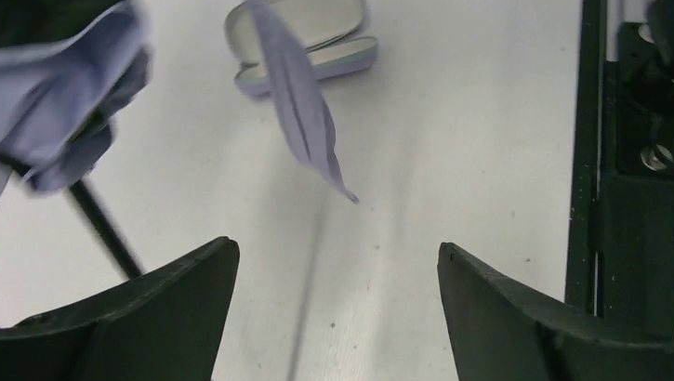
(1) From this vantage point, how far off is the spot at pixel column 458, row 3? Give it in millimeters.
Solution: ~536 mm
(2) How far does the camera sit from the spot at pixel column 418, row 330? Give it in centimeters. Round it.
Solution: ~40 cm
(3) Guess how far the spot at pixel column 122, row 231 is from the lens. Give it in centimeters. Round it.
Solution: ~49 cm
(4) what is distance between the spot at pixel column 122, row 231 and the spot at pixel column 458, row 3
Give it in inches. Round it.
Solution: ~21 in
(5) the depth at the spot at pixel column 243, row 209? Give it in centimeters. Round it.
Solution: ~48 cm
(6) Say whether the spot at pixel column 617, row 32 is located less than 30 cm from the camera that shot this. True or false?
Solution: false
